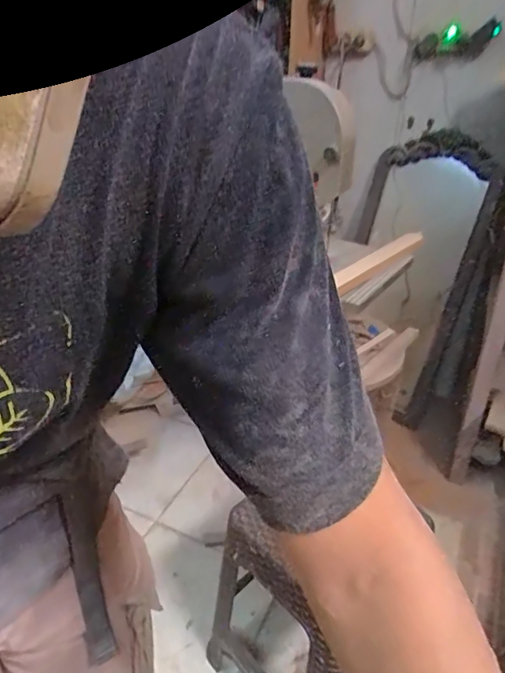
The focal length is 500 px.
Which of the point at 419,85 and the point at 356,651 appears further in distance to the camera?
the point at 419,85

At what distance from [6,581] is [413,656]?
1.093 feet

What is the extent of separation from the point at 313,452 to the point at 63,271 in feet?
0.45

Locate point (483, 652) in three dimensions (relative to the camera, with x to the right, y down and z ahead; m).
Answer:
(0.114, 0.156, 0.246)

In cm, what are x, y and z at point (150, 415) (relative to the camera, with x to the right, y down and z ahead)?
(-33.8, 26.0, 165.8)

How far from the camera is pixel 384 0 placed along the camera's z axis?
1308 millimetres

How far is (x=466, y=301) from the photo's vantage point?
142.0cm

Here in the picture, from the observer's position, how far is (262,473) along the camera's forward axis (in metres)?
0.24

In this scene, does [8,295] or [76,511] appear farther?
[76,511]

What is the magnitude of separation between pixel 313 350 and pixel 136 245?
0.303 ft

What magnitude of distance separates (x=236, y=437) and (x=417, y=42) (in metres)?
1.46

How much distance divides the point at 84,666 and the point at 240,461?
446 millimetres

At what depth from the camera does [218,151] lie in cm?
19.3

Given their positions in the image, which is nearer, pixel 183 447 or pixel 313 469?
pixel 313 469

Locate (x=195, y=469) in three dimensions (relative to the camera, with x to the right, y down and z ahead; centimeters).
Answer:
(-16.9, 39.8, 149.9)

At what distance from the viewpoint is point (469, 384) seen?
1395 millimetres

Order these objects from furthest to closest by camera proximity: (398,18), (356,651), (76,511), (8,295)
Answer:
(398,18), (76,511), (356,651), (8,295)

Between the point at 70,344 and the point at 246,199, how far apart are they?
3.98 inches

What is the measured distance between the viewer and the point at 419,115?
1409mm

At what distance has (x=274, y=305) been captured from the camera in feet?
0.72

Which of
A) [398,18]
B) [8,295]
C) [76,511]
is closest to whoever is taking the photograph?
[8,295]

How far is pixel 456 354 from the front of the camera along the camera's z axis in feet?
4.84

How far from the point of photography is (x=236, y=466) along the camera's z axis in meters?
0.24
